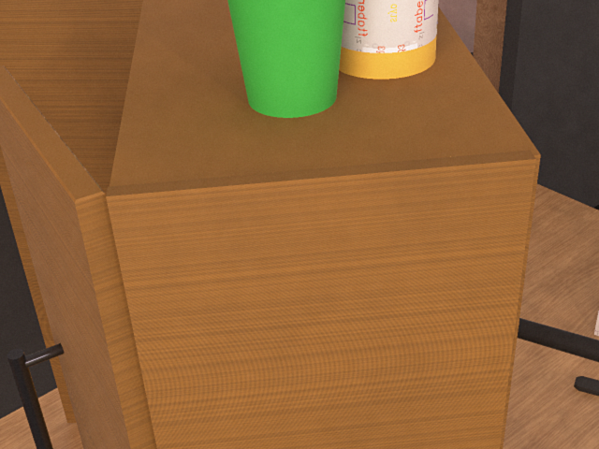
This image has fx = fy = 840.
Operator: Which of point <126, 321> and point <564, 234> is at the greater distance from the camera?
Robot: point <564, 234>
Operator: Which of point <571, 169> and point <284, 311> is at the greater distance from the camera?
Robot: point <571, 169>
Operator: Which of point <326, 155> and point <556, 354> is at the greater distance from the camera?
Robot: point <556, 354>
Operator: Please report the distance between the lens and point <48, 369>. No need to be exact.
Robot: 1958 mm
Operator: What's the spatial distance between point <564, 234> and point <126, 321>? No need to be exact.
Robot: 970 mm
